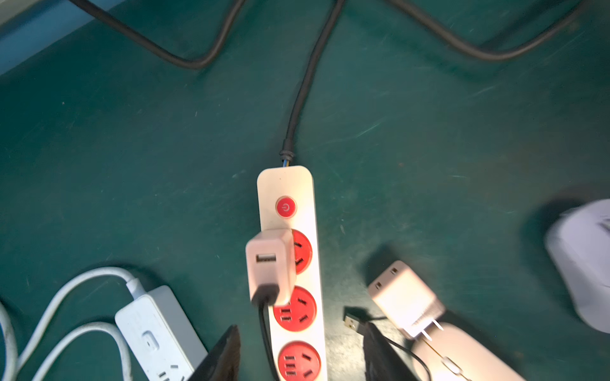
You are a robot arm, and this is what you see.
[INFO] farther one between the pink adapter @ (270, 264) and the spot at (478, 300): the spot at (478, 300)
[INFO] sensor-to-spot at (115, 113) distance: 21.2 centimeters
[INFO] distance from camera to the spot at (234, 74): 19.8 centimeters
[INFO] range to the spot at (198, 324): 21.8 centimeters
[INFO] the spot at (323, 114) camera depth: 19.2 centimeters
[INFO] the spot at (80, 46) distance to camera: 21.1 centimeters
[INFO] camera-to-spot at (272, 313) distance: 18.1 centimeters
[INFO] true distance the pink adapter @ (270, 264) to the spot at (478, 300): 19.3 centimeters
